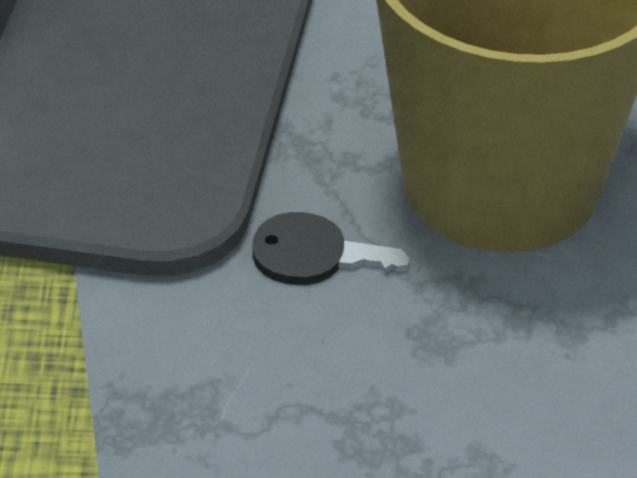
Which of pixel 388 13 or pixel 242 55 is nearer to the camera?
pixel 388 13

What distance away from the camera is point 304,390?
2.052 ft

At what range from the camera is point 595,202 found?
0.671 meters

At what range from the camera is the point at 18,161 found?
67.4 cm

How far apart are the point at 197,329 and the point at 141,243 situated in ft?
0.100

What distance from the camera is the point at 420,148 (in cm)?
64.7

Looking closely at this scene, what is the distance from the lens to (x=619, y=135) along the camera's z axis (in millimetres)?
650

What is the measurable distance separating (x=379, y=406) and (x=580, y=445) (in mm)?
55

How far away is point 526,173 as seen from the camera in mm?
636

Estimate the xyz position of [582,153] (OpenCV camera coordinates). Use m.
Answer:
(0.073, -0.024, 0.637)

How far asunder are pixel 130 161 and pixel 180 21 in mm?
67

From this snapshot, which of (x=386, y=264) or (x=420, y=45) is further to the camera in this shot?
(x=386, y=264)

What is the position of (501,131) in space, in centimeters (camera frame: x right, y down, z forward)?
(5.0, -2.9, 62.2)

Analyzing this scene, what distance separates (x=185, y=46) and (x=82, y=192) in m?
0.072

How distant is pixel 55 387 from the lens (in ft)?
2.050

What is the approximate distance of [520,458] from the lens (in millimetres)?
610

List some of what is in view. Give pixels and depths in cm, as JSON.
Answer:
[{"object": "key", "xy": [315, 250], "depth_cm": 65.9}]
